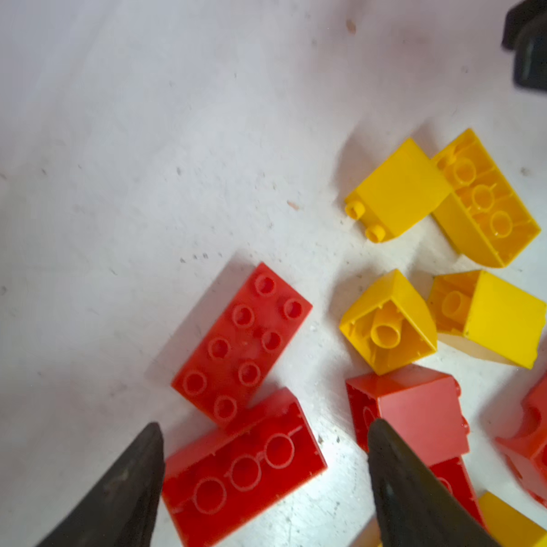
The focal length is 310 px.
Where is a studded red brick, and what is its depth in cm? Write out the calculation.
Position in the image: (242, 343)
Edges: (214, 324), (272, 367)
Span in pixels = √((272 - 214)² + (367 - 324)²) = 72 px
Actual span ≈ 3.1 cm
Distance from the camera = focal length · actual span / span in pixels = 310 · 3.1 / 72 = 13.3 cm
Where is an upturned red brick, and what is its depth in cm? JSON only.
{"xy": [244, 466], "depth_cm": 13.0}
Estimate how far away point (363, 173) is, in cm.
17.3
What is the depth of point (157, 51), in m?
0.162
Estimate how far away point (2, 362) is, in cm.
13.6
